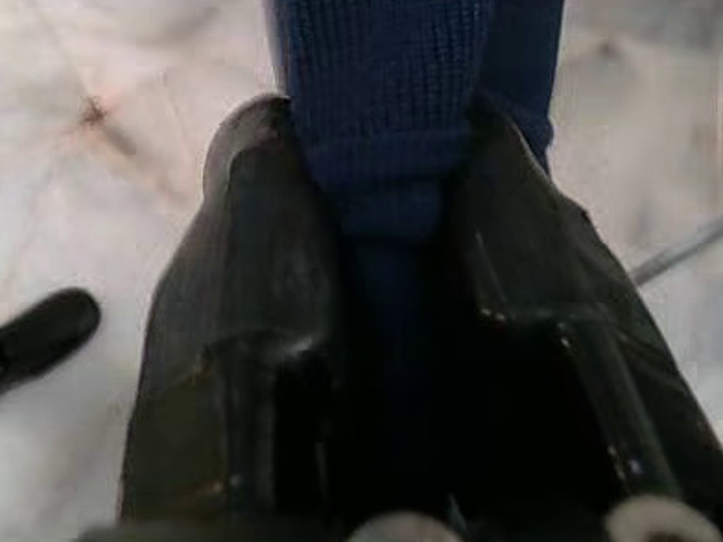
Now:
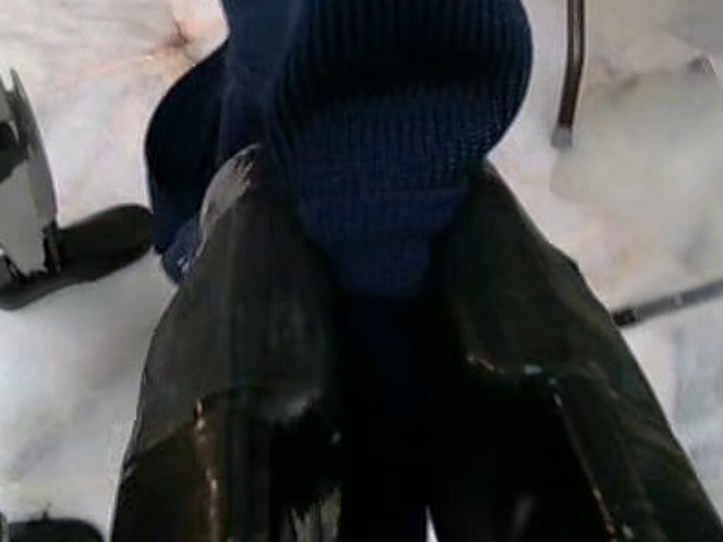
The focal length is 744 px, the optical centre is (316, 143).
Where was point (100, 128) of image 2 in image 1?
[25, 218]
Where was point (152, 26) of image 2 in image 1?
[64, 106]
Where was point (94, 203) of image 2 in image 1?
[29, 295]
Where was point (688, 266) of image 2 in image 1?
[639, 242]
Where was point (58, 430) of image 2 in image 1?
out of view
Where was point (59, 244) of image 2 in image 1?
out of view
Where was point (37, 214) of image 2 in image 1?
out of view
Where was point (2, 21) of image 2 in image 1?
out of view
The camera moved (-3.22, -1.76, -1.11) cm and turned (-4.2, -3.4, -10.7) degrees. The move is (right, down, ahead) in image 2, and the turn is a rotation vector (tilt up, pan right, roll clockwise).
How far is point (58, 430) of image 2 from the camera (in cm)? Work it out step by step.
In image 1: out of view, so can't triangulate
Depth by eye ≈ 76.2 cm
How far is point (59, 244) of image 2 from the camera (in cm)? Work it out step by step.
In image 1: out of view, so can't triangulate
Depth by eye ≈ 77.3 cm
